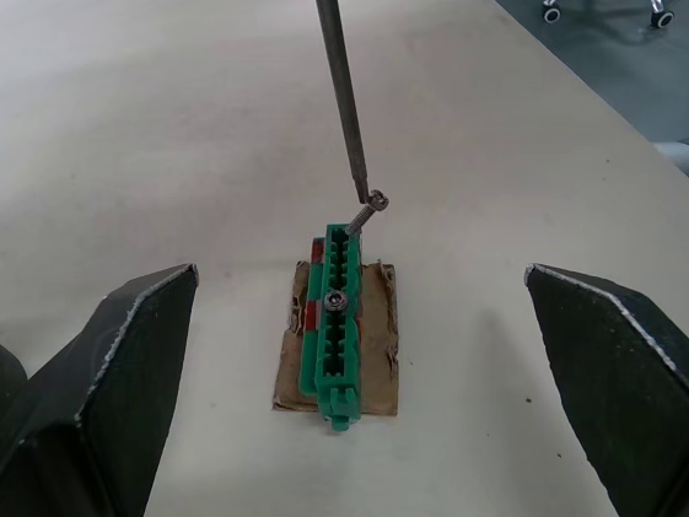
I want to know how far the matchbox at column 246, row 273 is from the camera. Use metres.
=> Not in this picture.
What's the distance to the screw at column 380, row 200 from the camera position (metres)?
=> 0.109
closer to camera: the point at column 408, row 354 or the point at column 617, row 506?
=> point at column 617, row 506
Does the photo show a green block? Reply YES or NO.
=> YES.
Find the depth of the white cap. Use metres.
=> No white cap in this image.
